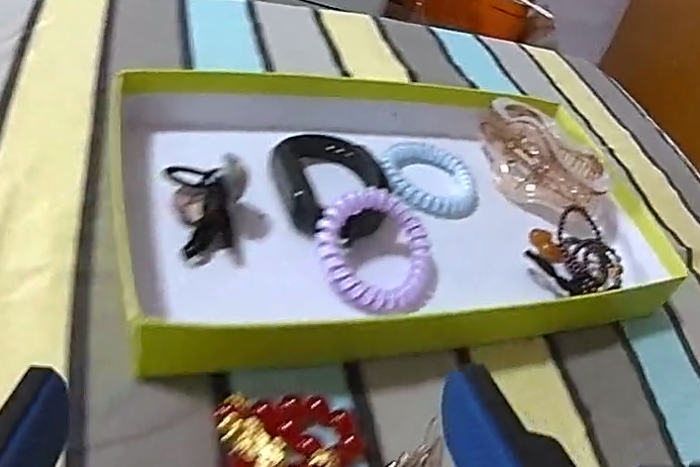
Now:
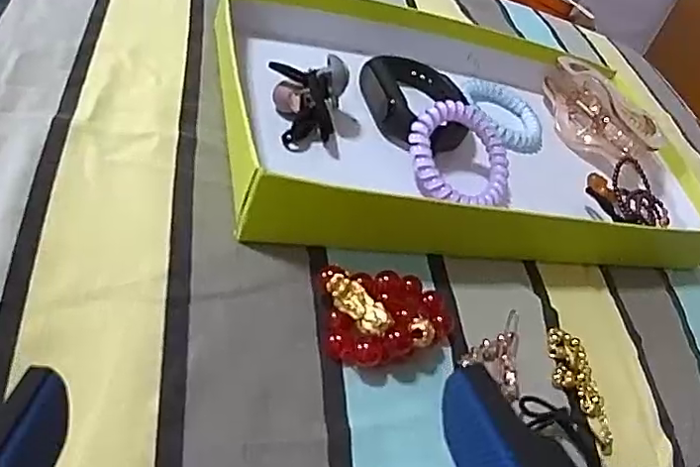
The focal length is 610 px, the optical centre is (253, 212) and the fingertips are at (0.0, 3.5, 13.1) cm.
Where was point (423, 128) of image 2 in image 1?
[331, 224]
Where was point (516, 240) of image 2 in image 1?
[441, 335]
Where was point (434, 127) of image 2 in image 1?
[344, 219]
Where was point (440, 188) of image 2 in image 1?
[353, 287]
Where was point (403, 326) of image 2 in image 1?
[303, 461]
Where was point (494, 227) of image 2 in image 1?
[413, 330]
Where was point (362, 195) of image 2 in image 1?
[250, 329]
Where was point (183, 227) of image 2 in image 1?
[79, 368]
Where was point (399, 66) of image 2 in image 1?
[311, 146]
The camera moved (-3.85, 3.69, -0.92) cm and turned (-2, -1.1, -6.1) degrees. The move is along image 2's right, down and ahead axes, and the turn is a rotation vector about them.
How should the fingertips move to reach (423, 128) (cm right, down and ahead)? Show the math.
Same point in image 1: (331, 224)
Lens distortion: small
With the camera's turn undone = (331, 224) rotated by (2, 1.1, 6.1) degrees = (342, 212)
Parallax in y = 212 - 128 = 84 px
Pixels from centre = 212 - 212 = 0 px
Depth = (focal length * move down - pixels from centre * move ahead) / parallax = (610 * 3.69 - 0 * (-0.92)) / 84 = (2250.9 - 0) / 84 = 2250.9 / 84 = 26.8 cm
Right of the camera ~ 7.7 cm
Down from the camera ~ -3.8 cm
From the fingertips = (right, down, depth) - fingertips = (7.7, -3.8, 26.8) - (0.0, 3.5, 13.1) = (7.7, -7.3, 13.7) cm
Is that point where the fingertips would close? no
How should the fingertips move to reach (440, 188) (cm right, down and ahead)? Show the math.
Same point in image 1: (353, 287)
Lens distortion: small
With the camera's turn undone = (353, 287) rotated by (2, 1.1, 6.1) degrees = (357, 277)
Parallax in y = 277 - 188 = 89 px
Pixels from centre = 277 - 212 = 65 px
Depth = (focal length * move down - pixels from centre * move ahead) / parallax = (610 * 3.69 - 65 * (-0.92)) / 89 = (2250.9 - (-59.8)) / 89 = 2310.7 / 89 = 26.0 cm
Right of the camera ~ 8.3 cm
Down from the camera ~ -1.1 cm
From the fingertips = (right, down, depth) - fingertips = (8.3, -1.1, 26.0) - (0.0, 3.5, 13.1) = (8.3, -4.6, 12.9) cm
Is that point where the fingertips would close? no
